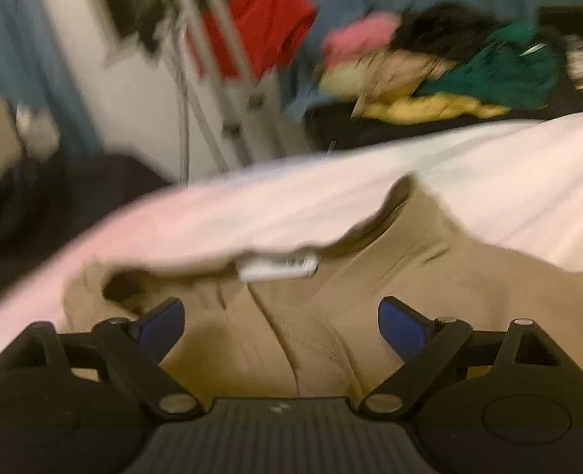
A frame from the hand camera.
How far does the surface at (216, 45) lie from the point of view of this shot? A rough figure will do. Answer: approx. 81 cm
From the camera, how far is the surface at (161, 255)? A rough figure will do. Answer: approx. 27 cm
Work out how far the surface at (523, 172) is from the camera's viewpoint. A rough figure will do. Answer: approx. 22 cm
